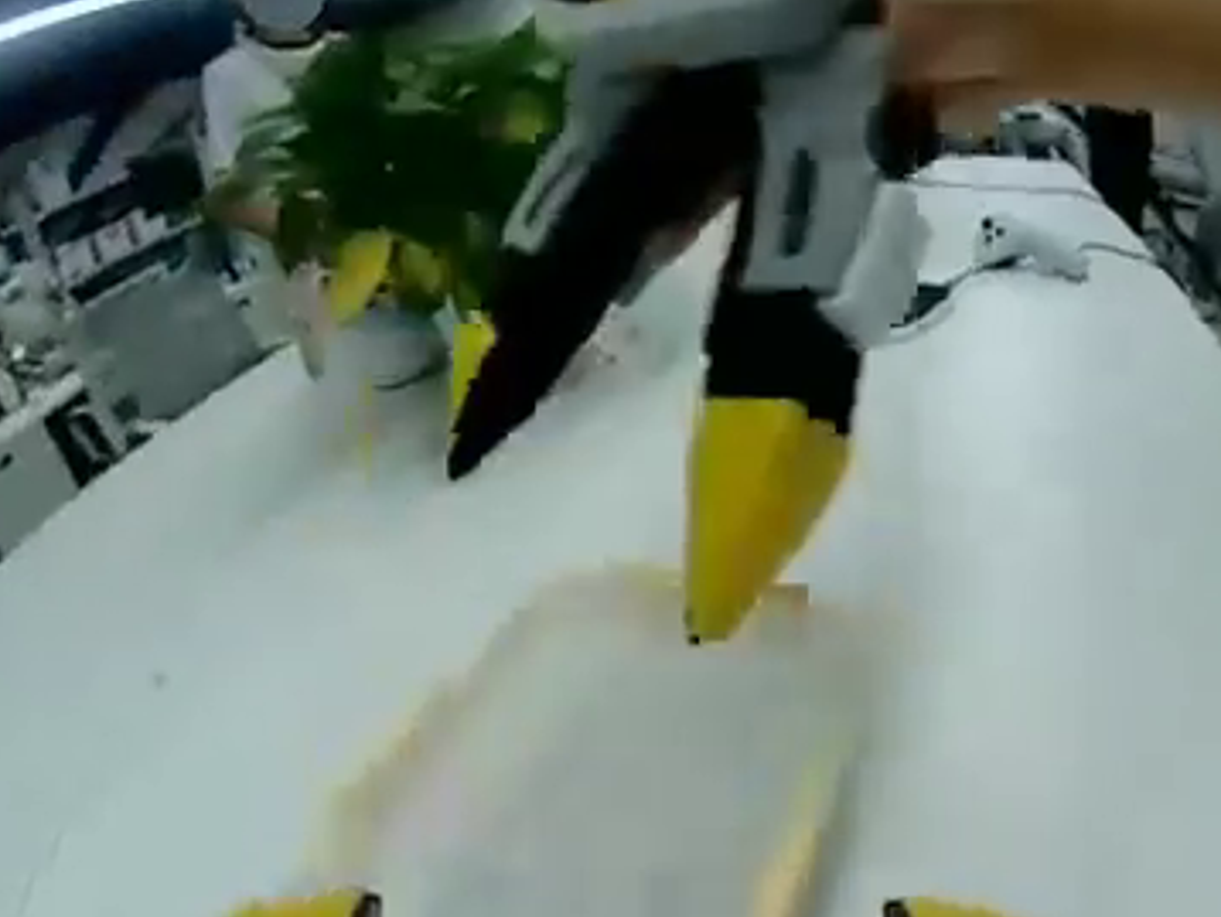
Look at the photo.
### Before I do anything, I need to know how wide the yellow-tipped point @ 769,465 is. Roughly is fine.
about 2 cm

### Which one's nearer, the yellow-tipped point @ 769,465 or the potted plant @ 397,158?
the yellow-tipped point

